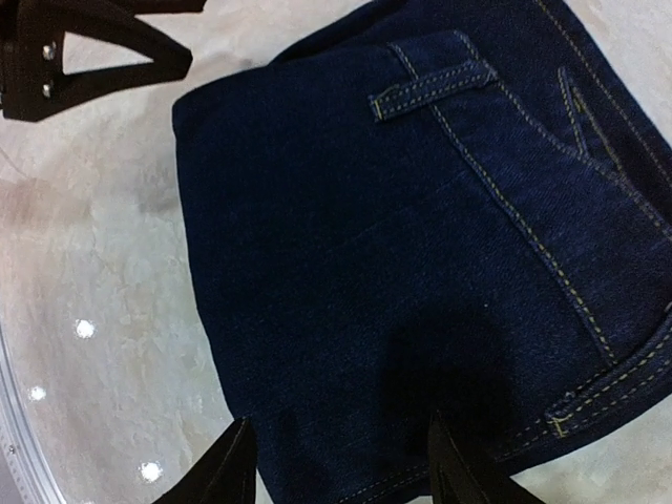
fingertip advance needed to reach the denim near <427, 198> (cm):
6.0
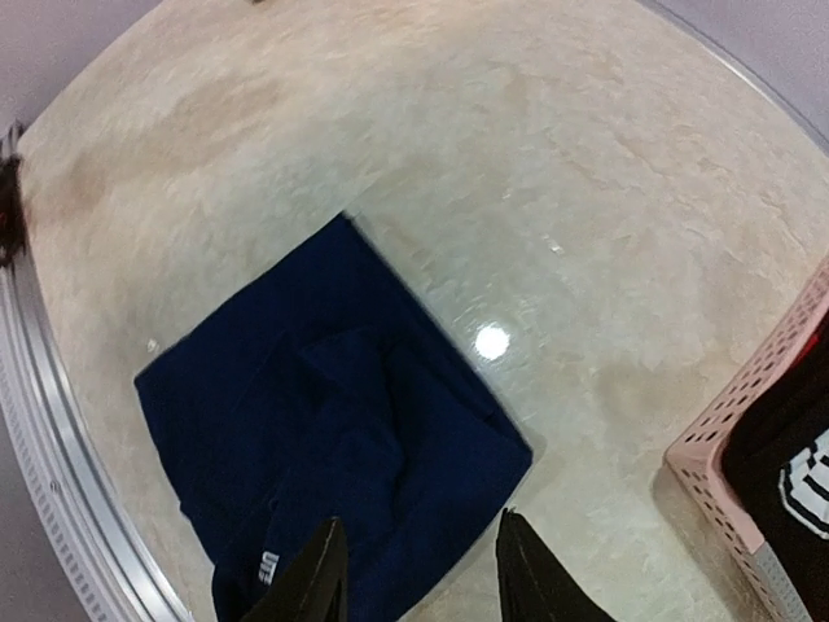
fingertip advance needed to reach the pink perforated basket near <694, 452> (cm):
8.8
